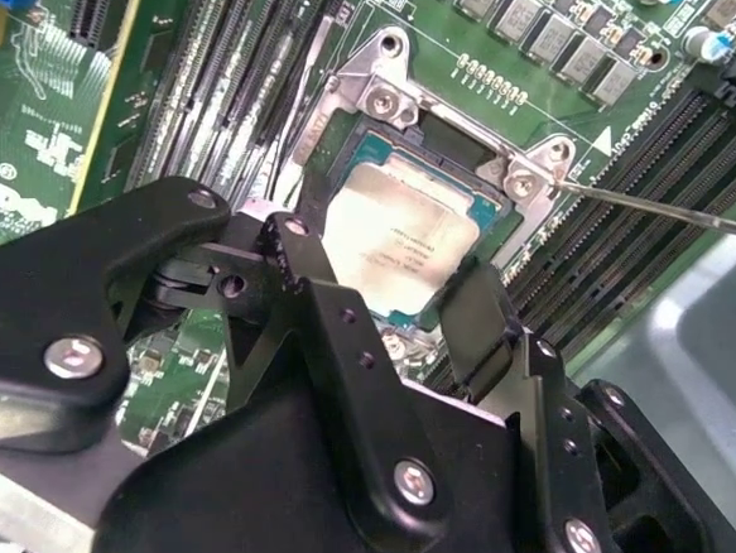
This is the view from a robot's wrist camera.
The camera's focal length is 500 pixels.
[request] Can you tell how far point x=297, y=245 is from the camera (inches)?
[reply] 4.2 inches
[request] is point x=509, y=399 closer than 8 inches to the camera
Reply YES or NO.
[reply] YES
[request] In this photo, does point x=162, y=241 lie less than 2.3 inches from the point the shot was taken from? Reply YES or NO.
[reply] NO
